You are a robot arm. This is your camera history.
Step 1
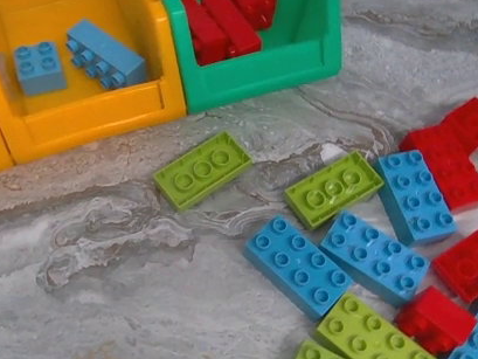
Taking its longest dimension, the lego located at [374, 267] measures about 6.2 cm.
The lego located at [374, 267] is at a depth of 28.2 cm.
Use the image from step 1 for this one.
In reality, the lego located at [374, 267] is 3.5 cm wide.
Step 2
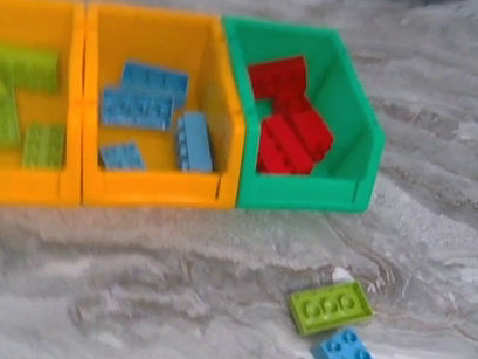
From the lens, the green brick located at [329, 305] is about 36.7 cm away.
